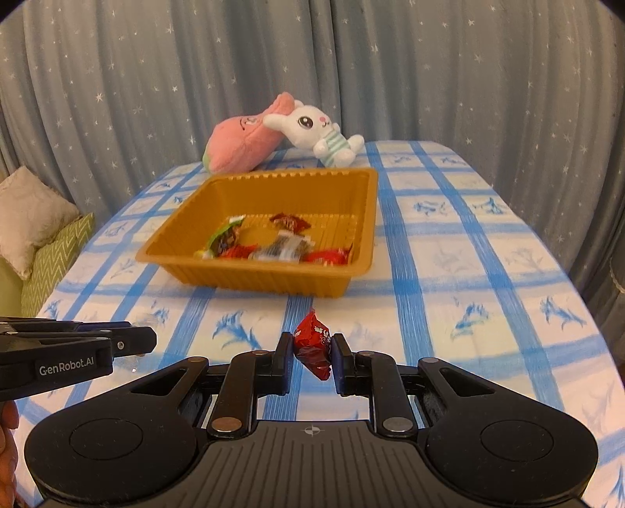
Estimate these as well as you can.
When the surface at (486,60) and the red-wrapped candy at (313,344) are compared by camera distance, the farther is the surface at (486,60).
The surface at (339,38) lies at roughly 58.7 cm from the camera.
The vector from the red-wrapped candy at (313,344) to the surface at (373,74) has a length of 73.0 cm.
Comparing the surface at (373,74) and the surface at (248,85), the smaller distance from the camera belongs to the surface at (373,74).
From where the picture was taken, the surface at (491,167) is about 74.5 cm away.
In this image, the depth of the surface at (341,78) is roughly 65.8 cm.
